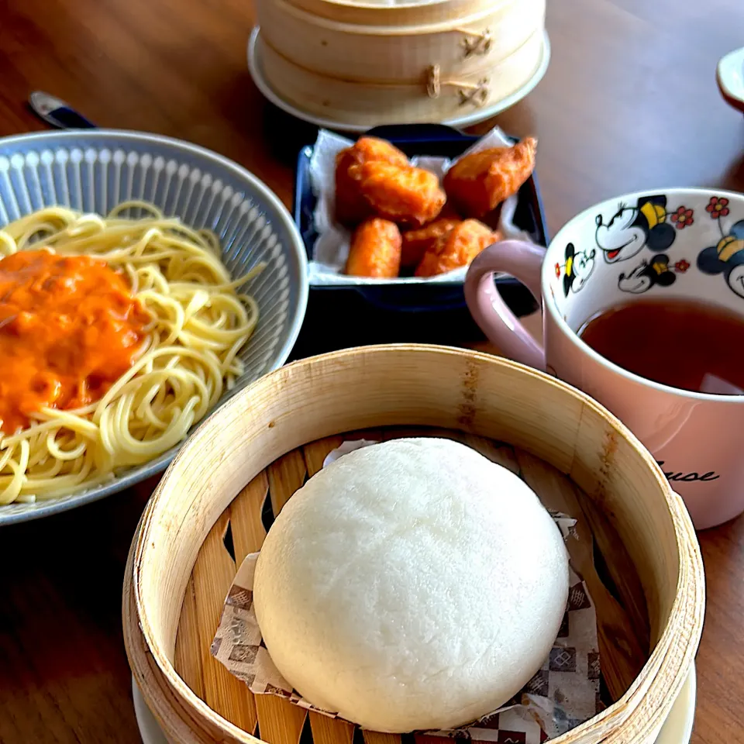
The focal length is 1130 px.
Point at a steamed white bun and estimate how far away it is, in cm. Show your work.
Pixel: (411, 587)
Edges: (258, 617), (565, 554)
Apparent size = √((565 − 258)² + (617 − 554)²) = 313 px
Physical size ≈ 10.8 cm
Distance from the camera = focal length × physical size / apparent size = 1130 × 10.8 / 313 = 39.0 cm
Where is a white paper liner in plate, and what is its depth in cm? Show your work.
Pixel: (341, 235)
Edges: (315, 223), (514, 194)
Apparent size = √((514 − 315)² + (223 − 194)²) = 201 px
Physical size ≈ 10.4 cm
Distance from the camera = focal length × physical size / apparent size = 1130 × 10.4 / 201 = 58.5 cm
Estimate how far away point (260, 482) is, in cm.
44.5
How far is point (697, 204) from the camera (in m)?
0.46
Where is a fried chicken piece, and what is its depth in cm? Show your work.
Pixel: (400, 192)
Edges: (349, 172), (441, 208)
Apparent size = √((441 − 349)² + (208 − 172)²) = 99 px
Physical size ≈ 5.0 cm
Distance from the camera = focal length × physical size / apparent size = 1130 × 5.0 / 99 = 57.1 cm
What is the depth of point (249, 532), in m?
0.43
